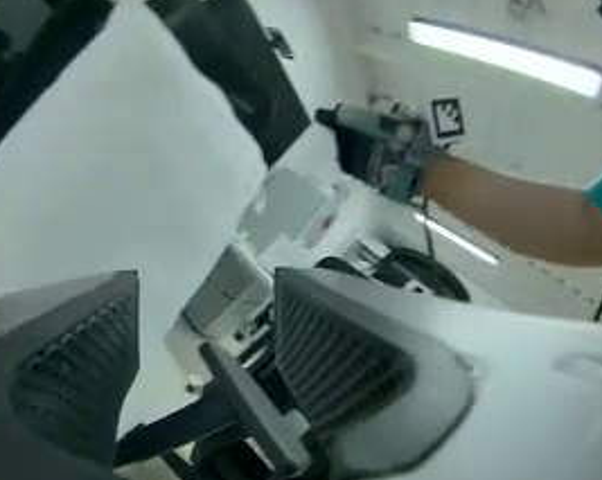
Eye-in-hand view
* **the cushion near (x=89, y=174) depth from viewpoint (mm):** 325
* **farther target (pixel (x=197, y=77), pixel (x=244, y=91)):** pixel (x=244, y=91)
* **which farther pixel (x=197, y=273) or pixel (x=474, y=7):** pixel (x=474, y=7)
* **farther one between pixel (x=319, y=170) and pixel (x=149, y=181):** pixel (x=319, y=170)
* **depth at pixel (x=411, y=129) (mm):** 422
